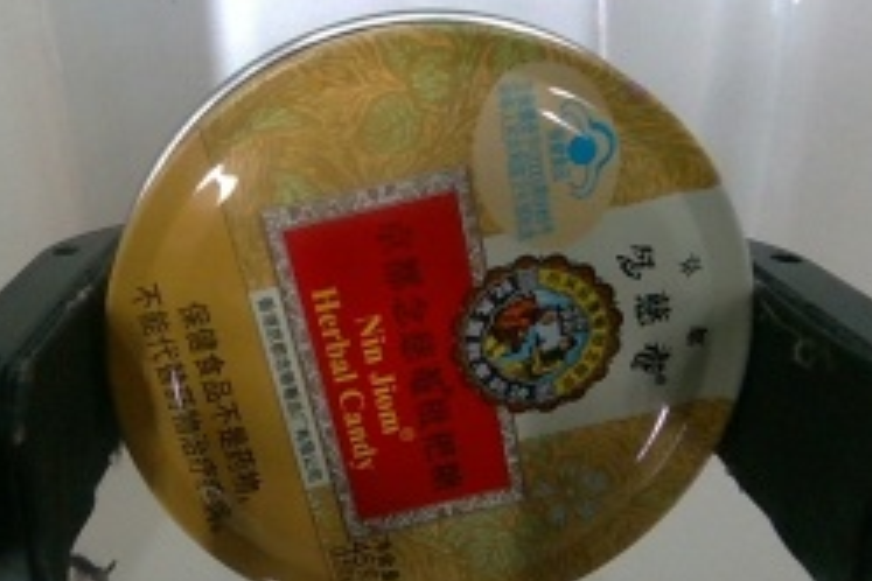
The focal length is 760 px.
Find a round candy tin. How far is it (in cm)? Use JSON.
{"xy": [432, 285], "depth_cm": 7.8}
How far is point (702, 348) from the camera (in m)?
0.082
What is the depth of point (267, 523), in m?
0.085
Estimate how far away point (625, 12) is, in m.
0.157
